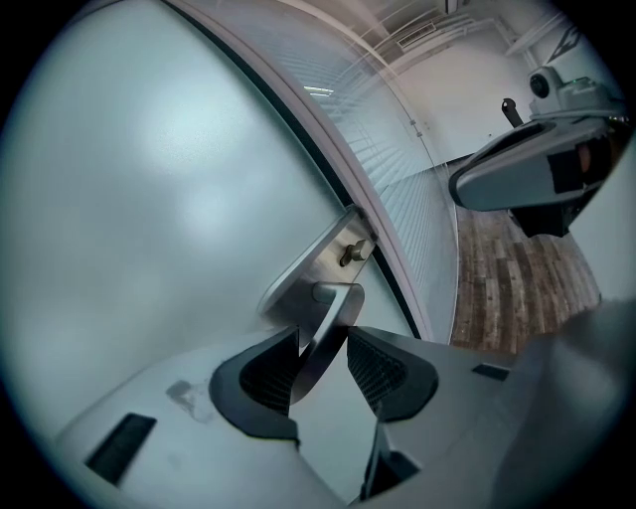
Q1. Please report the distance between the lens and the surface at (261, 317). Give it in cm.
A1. Close to 13.8 centimetres.

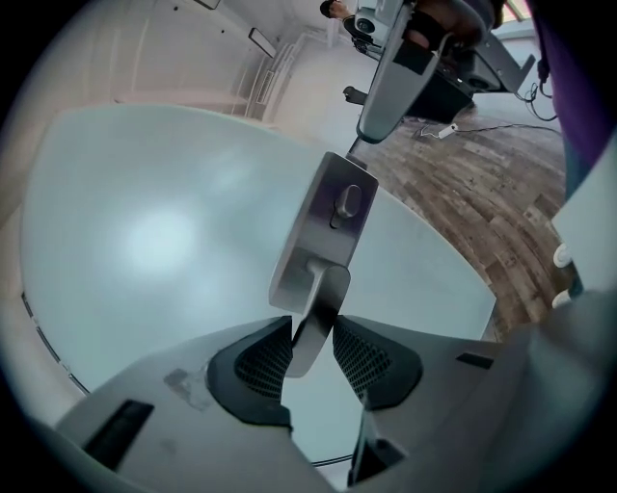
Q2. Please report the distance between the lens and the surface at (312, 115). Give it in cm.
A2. Close to 262.4 centimetres.

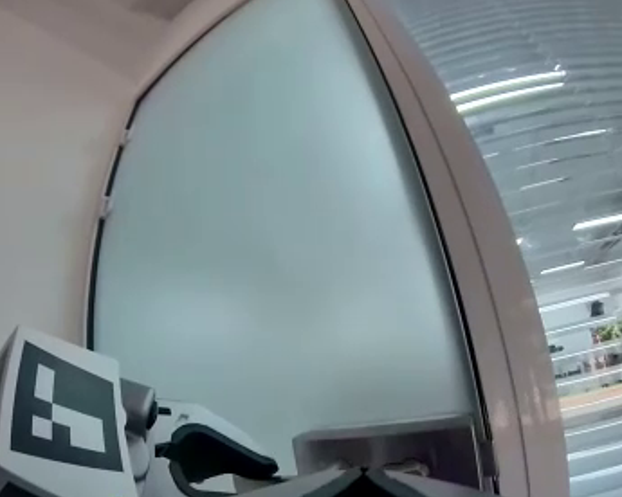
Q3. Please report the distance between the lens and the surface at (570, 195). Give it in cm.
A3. Close to 19.3 centimetres.

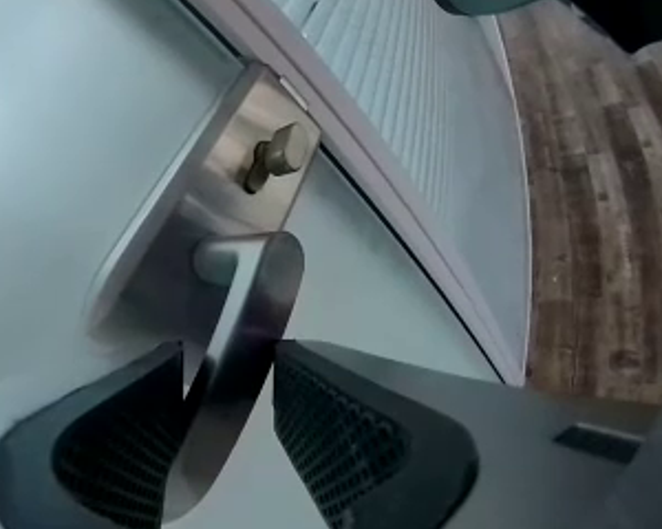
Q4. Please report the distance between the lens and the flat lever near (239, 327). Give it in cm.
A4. Close to 10.4 centimetres.

